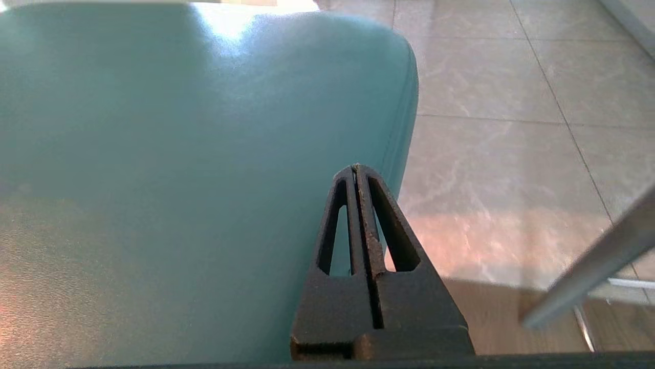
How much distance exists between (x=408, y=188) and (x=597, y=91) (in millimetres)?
845

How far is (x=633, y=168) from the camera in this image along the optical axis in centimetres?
92.7

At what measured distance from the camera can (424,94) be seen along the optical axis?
1224 millimetres

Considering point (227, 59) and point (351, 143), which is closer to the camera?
point (351, 143)

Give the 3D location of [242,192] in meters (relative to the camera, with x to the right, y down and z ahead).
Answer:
(-0.046, 0.004, 0.177)

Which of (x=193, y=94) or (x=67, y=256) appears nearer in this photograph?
(x=67, y=256)

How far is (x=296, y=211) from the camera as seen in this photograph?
168 millimetres

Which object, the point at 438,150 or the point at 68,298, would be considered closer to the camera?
the point at 68,298

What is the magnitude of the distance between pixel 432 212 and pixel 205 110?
0.759 m

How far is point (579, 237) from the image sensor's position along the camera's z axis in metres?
0.800

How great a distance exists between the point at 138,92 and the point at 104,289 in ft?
0.475

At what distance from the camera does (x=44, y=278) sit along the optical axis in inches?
6.16

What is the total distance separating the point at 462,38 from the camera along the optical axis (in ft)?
4.879

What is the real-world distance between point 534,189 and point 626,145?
37.0 centimetres

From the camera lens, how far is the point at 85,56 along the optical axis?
26.1cm

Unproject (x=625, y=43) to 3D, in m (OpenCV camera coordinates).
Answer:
(1.227, -0.588, 1.342)

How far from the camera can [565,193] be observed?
89.0 cm
